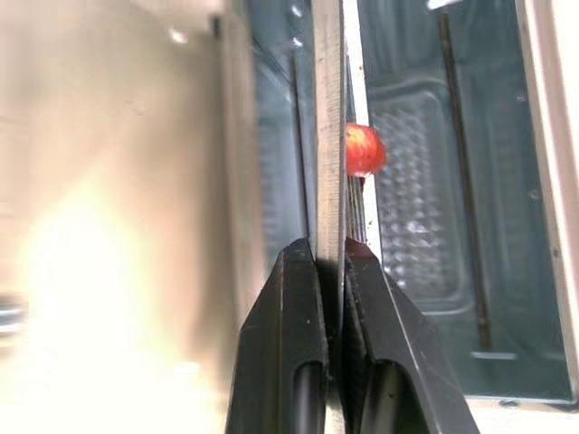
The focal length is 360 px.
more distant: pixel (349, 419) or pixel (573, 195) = pixel (573, 195)
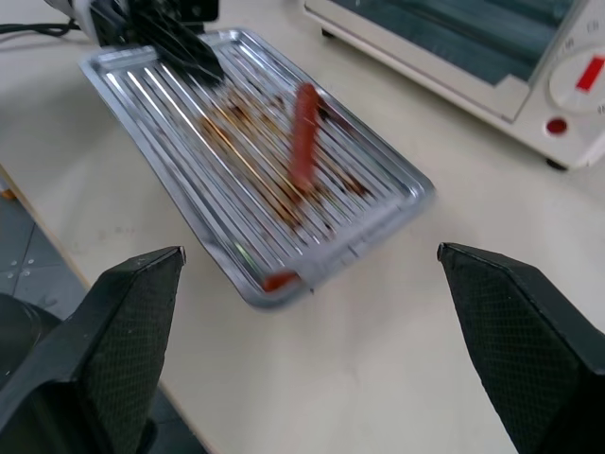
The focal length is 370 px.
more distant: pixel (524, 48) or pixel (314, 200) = pixel (524, 48)
